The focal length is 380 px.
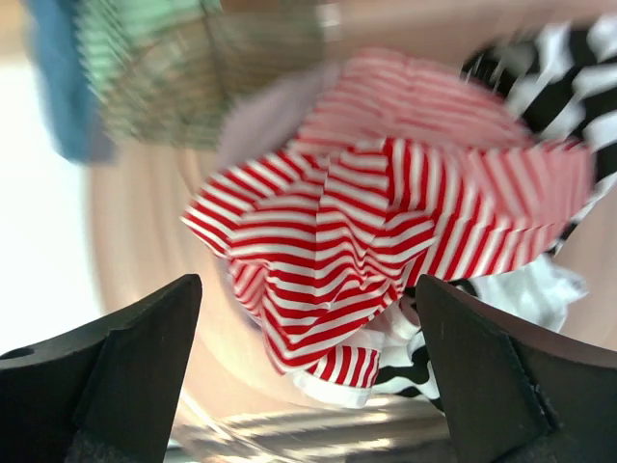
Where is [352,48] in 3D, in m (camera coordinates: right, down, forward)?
(0.030, -0.138, 0.278)

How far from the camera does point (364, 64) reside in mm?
258

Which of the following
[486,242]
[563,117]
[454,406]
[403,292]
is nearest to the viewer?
[454,406]

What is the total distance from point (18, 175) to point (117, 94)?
150 millimetres

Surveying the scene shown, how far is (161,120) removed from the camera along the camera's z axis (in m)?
0.328

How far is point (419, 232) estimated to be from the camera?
196 mm

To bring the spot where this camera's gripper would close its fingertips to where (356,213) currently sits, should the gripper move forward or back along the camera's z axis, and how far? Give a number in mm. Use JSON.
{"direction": "forward", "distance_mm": 40}

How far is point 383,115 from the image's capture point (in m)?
0.238

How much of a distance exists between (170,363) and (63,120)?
0.327m

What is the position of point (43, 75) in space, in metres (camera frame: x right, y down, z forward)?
(-0.232, -0.138, 0.322)

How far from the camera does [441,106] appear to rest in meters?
0.244

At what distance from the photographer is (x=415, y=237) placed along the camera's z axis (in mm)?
196

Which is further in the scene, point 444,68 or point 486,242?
point 444,68

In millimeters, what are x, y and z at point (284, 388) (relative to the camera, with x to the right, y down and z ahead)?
(-27, 147, 364)

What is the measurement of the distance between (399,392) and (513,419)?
227 millimetres

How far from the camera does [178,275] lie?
1.210 feet

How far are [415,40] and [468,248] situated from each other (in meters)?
0.168

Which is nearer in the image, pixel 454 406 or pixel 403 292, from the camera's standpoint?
pixel 454 406

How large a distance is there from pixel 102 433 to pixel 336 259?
0.136 meters

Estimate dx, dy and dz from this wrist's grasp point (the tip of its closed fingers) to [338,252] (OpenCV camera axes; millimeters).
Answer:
(16, -11, 48)

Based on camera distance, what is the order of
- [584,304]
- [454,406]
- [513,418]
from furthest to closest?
[584,304]
[454,406]
[513,418]

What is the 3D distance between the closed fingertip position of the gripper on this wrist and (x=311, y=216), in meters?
0.060

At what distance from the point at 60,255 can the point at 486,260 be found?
39.2cm

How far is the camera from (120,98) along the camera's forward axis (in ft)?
1.092

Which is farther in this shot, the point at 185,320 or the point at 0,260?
the point at 0,260

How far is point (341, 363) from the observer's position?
0.216 metres

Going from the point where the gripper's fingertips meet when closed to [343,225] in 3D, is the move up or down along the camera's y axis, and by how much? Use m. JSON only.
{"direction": "up", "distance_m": 0.025}
